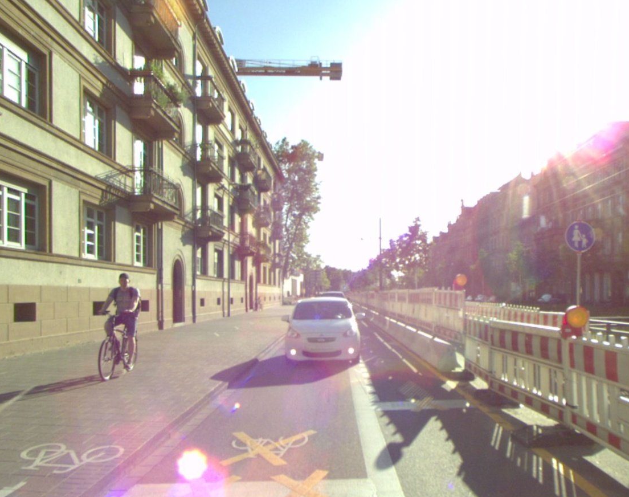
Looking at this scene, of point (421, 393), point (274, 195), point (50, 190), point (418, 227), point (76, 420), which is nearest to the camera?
point (76, 420)

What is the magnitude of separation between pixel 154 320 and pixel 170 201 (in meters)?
5.14

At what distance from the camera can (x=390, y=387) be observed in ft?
28.7

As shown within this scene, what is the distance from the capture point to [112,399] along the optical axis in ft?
25.5

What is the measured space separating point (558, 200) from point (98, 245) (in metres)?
64.8

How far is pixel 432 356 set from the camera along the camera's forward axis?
10676 mm

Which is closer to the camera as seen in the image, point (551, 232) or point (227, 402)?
point (227, 402)

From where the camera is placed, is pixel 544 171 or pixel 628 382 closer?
pixel 628 382

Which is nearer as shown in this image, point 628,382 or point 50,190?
point 628,382

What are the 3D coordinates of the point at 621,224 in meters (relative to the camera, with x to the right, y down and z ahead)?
(31.54, -2.31, 52.17)

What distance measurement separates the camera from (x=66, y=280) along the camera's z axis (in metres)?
13.7

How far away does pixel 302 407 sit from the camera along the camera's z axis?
745 centimetres

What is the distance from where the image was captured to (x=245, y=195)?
37.0 metres

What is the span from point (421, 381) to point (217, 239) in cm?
2052

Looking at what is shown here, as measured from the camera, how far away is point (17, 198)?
40.4 feet

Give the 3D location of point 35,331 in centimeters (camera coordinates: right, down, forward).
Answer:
(-645, 198, 1224)

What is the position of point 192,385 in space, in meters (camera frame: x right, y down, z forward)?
(-2.10, 2.41, 8.96)

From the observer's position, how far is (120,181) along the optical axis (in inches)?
680

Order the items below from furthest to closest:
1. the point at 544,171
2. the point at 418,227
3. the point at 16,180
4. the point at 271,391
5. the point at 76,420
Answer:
the point at 544,171, the point at 418,227, the point at 16,180, the point at 271,391, the point at 76,420

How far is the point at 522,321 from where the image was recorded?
37.0 feet

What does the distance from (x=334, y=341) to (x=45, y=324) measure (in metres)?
6.98

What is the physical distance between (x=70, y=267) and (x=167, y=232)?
25.7 ft

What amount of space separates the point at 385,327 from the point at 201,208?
11104 mm
